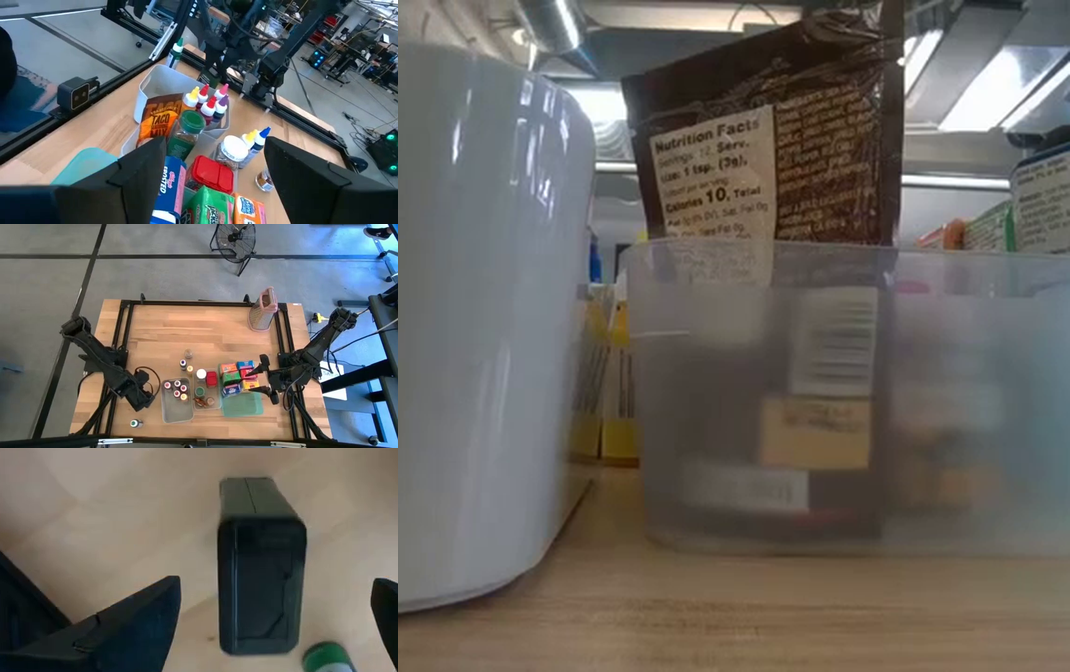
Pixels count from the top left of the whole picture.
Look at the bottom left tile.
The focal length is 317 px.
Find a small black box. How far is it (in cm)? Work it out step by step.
Location: (261, 562)
Edges: (217, 566), (304, 566)
Size in pixels = 304 - 217 = 87 px
True size ≈ 3.0 cm
Depth = focal length × true size / size in pixels = 317 × 3.0 / 87 = 10.9 cm
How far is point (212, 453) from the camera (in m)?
0.177
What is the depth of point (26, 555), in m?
0.189
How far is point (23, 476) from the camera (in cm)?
17.3
